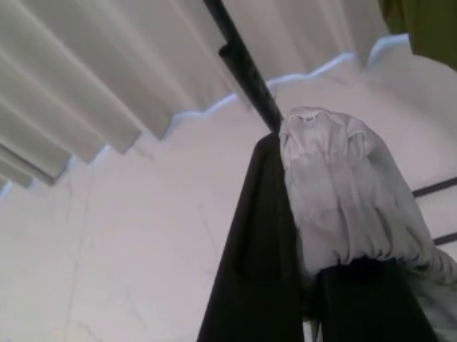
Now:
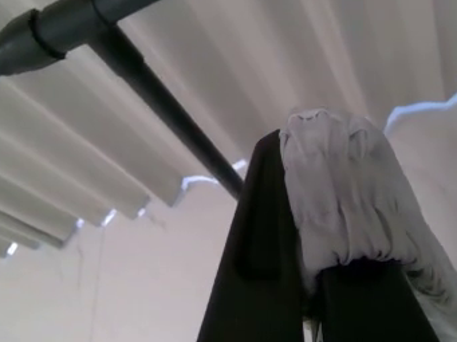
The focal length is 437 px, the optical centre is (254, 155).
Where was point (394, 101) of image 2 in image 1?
[377, 29]
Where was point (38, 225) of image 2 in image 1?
[31, 160]
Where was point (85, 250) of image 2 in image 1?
[75, 190]
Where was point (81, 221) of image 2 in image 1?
[73, 158]
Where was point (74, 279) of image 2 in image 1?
[65, 212]
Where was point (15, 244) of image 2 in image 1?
[9, 182]
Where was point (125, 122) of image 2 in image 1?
[116, 45]
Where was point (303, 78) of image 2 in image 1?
[288, 0]
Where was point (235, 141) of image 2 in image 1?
[224, 69]
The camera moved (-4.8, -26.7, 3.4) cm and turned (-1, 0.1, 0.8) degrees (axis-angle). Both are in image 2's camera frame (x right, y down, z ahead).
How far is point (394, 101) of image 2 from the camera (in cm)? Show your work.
In image 1: (377, 29)
Lens distortion: small
Without the rotation = (377, 29) rotated by (1, -0.1, -0.8) degrees = (375, 19)
Parallax in y = 19 - 101 = -82 px
Pixels from centre = 19 - 155 = -136 px
Depth = (focal length × move down - pixels from centre × move ahead) / parallax = (437 × (-26.7) - (-136) × 3.4) / (-82) = (-11667.9 - (-462.4)) / (-82) = -11205.5 / (-82) = 136.7 cm
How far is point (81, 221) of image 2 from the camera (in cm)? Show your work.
In image 1: (73, 158)
Lens distortion: small
Without the rotation = (73, 158) rotated by (1, -0.1, -0.8) degrees = (72, 153)
Parallax in y = 153 - 221 = -68 px
Pixels from centre = 153 - 155 = -2 px
Depth = (focal length × move down - pixels from centre × move ahead) / parallax = (437 × (-26.7) - (-2) × 3.4) / (-68) = (-11667.9 - (-6.8)) / (-68) = -11661.1 / (-68) = 171.5 cm
